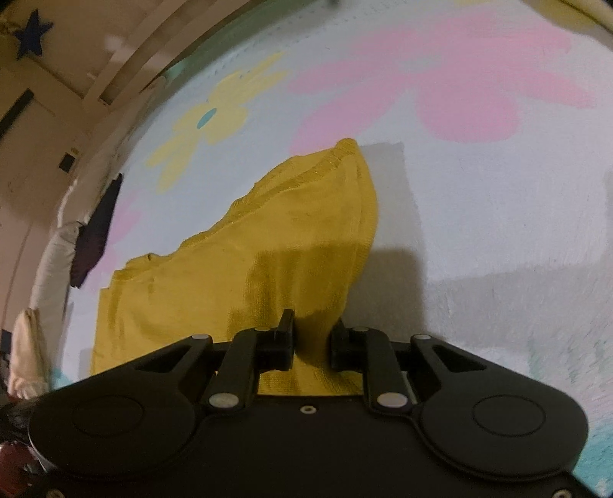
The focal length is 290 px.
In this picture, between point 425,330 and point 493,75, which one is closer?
point 425,330

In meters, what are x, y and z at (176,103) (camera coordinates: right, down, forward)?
(-0.332, -0.372, 0.566)

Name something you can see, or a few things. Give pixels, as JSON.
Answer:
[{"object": "white pillow", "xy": [50, 268]}]

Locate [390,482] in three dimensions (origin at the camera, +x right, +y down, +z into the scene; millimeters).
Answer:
(13, 38, 35)

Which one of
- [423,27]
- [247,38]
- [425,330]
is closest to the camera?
[425,330]

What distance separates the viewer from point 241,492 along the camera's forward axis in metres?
0.032

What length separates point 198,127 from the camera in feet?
1.341

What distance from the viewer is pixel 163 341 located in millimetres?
196

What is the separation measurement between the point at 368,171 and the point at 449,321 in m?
0.101

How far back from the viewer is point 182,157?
0.390 meters

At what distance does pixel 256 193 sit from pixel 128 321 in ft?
0.619

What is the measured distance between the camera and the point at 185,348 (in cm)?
8.1

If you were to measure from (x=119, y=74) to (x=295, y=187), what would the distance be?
3.772 feet

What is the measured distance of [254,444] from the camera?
0.145 feet

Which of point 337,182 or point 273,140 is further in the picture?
point 273,140

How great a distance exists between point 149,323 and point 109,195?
0.508 meters

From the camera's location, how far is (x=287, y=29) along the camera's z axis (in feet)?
1.372

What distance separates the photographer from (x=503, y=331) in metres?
0.106
